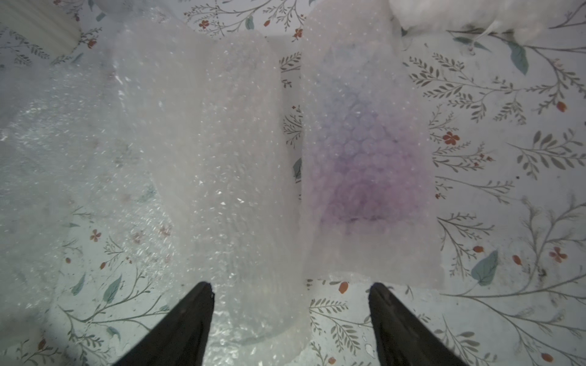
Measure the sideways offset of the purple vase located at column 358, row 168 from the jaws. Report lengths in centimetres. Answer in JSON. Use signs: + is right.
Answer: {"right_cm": 4.1}
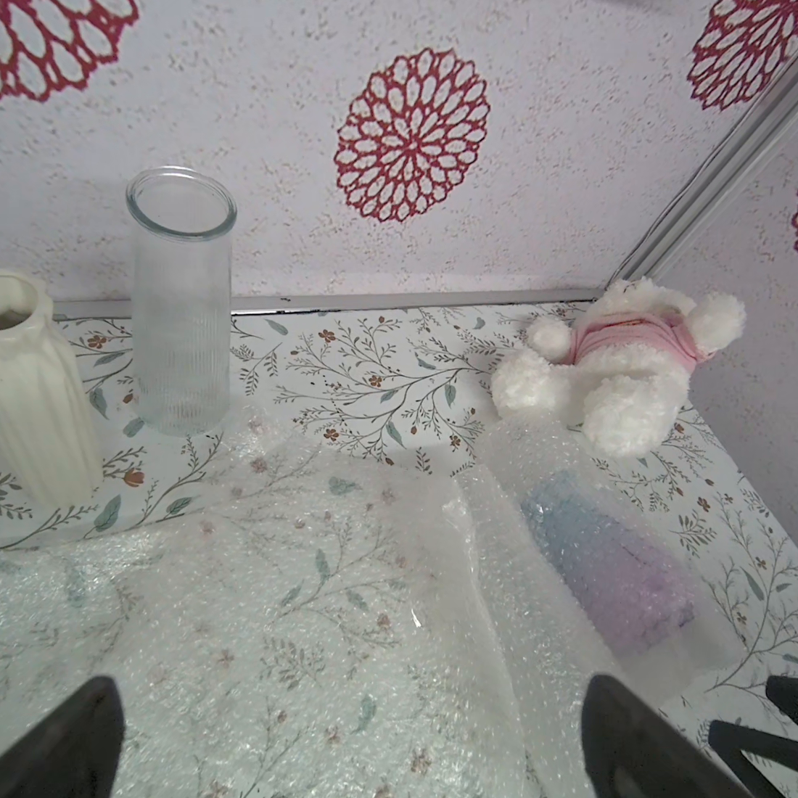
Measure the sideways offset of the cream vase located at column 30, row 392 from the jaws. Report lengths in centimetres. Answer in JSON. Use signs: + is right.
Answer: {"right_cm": -18.1}
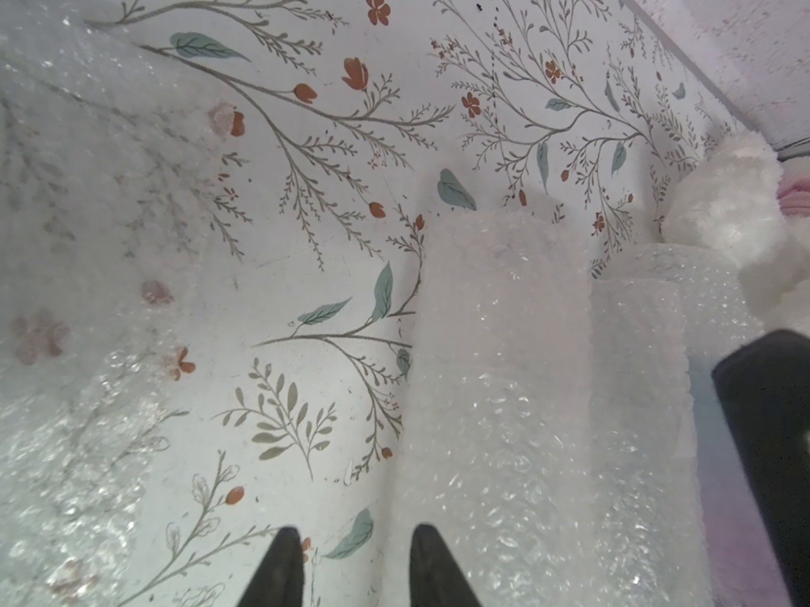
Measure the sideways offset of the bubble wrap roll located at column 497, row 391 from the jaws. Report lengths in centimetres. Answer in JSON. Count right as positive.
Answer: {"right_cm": 5.7}
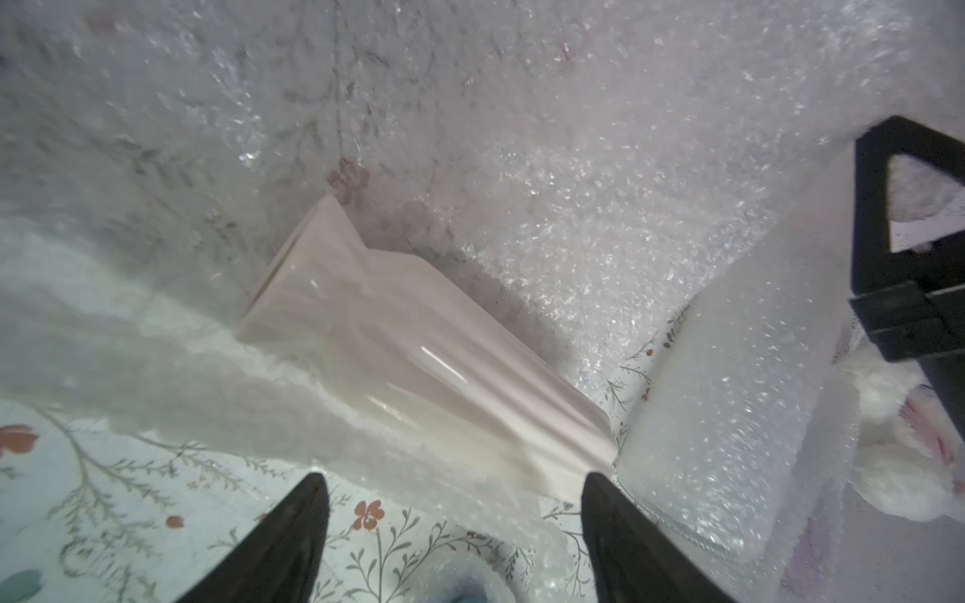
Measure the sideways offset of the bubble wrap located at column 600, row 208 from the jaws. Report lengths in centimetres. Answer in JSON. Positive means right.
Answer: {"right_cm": 8.3}
